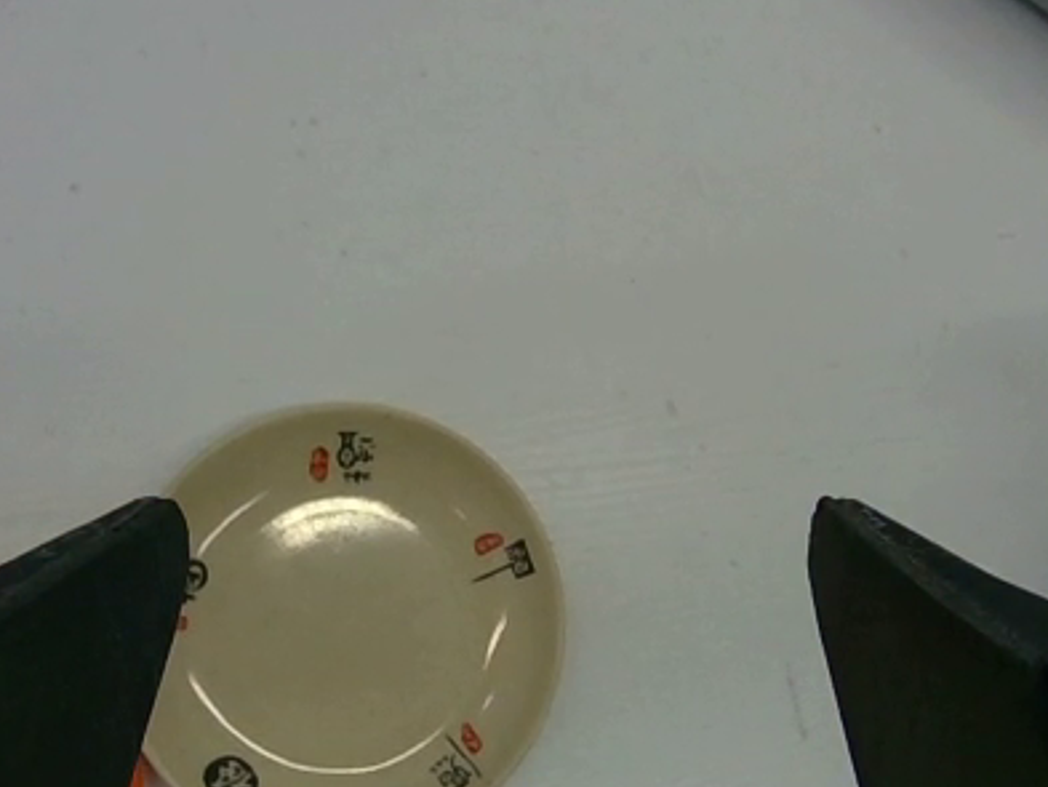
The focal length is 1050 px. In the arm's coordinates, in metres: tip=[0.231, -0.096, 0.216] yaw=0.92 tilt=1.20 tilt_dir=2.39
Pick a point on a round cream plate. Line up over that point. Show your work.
Round cream plate: pixel (356, 620)
Spot straight below the gripper: (356, 643)
Error right in the picture ~ -0.001 m
Error up in the picture ~ 0.008 m
Picture right, in the arm's axes = (cos(yaw), sin(yaw)) = (cos(0.92), sin(0.92)) = (0.606, 0.796)
Picture up, in the arm's axes = (-sin(yaw), cos(yaw)) = (-0.796, 0.606)
Move = error right * picture right + error up * picture up = -0.001 * (0.606, 0.796) + 0.008 * (-0.796, 0.606) = (-0.007, 0.004) m
Target = tip + move = (0.231, -0.096) + (-0.007, 0.004) = (0.224, -0.092) m
Distance to move = sqrt((-0.007)**2 + 0.004**2) = 0.008 m
Lined up already (within 0.02 m)? 0.008 < 0.02, so yes
